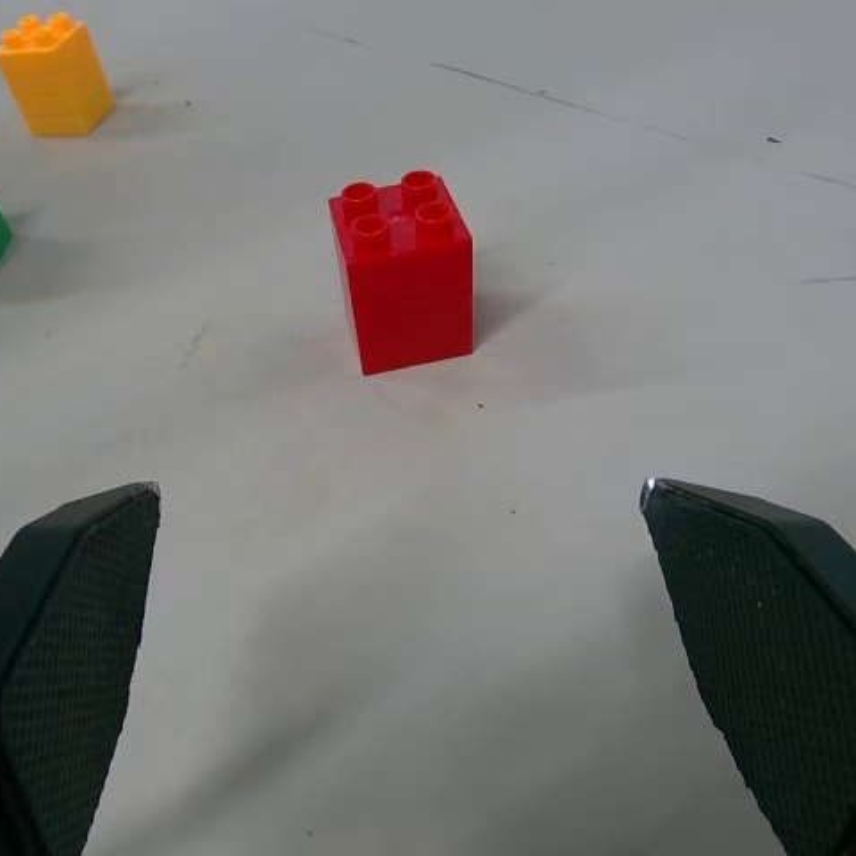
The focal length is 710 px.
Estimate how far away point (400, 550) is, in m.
0.142
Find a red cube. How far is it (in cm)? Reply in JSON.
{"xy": [405, 270], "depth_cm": 16.2}
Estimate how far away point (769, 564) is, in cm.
7.3
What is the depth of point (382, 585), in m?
0.137
